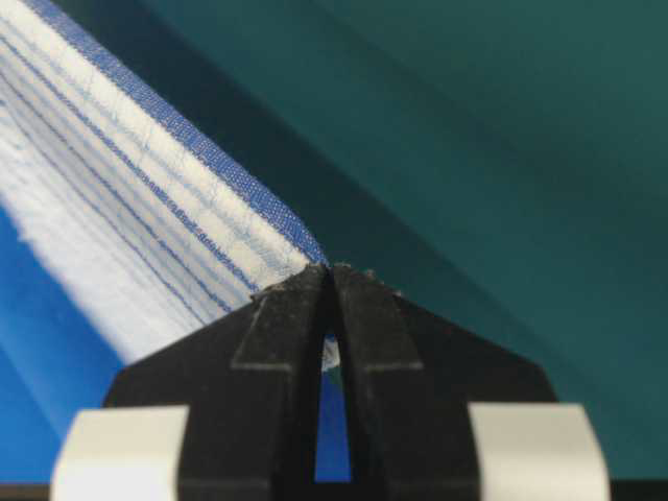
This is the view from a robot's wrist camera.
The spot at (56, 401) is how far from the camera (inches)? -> 17.3in
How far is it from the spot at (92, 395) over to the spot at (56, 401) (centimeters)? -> 2.2cm
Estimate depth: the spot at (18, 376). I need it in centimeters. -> 44.6cm
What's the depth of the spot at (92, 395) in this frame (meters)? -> 0.446m
